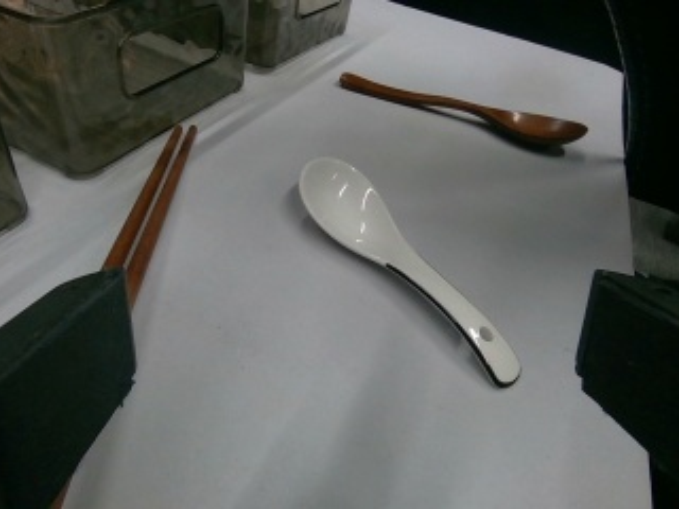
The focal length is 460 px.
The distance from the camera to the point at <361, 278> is 8.4 inches.
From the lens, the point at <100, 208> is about 8.3 inches away.
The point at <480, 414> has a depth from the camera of 6.9 inches.
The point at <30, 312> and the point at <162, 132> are 8.7 inches apart.
